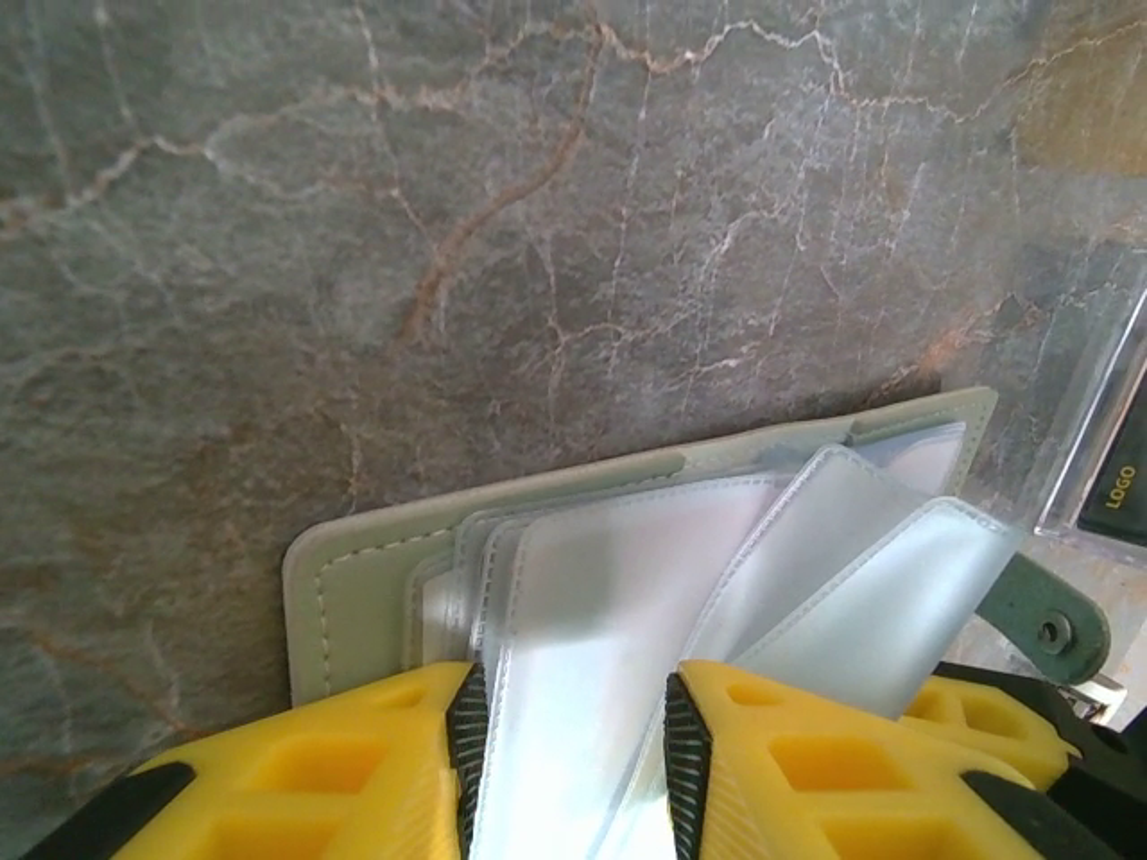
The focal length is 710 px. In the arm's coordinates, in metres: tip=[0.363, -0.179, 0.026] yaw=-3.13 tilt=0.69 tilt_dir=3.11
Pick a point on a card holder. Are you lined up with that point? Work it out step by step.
Card holder: at (359, 601)
Spot straight below the gripper: (540, 660)
Error right in the picture ~ -0.022 m
Error up in the picture ~ 0.019 m
Picture right, in the arm's axes = (cos(yaw), sin(yaw)) = (cos(-3.13), sin(-3.13)) = (-1.000, -0.012)
Picture up, in the arm's axes = (-sin(yaw), cos(yaw)) = (0.012, -1.000)
Move = error right * picture right + error up * picture up = -0.022 * (-1.000, -0.012) + 0.019 * (0.012, -1.000) = (0.022, -0.019) m
Goal = tip + move = (0.363, -0.179) + (0.022, -0.019) = (0.385, -0.198) m
Length of the move = sqrt(0.022**2 + (-0.019)**2) = 0.029 m
Lined up (within 0.02 m)? 0.029 >= 0.02, so no
